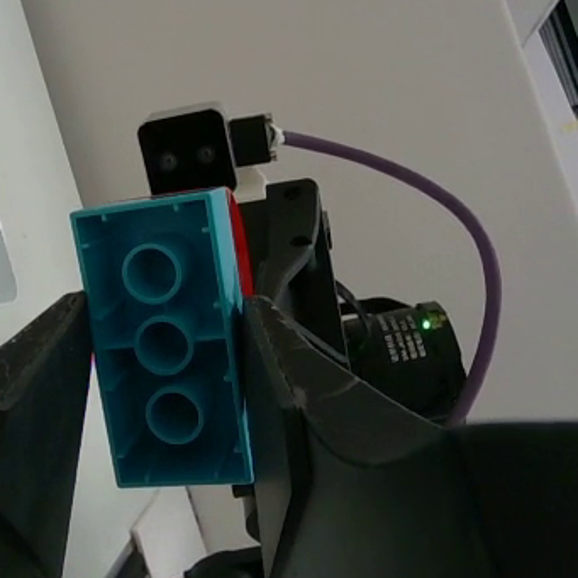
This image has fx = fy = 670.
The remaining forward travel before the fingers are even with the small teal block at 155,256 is 0.8 centimeters.
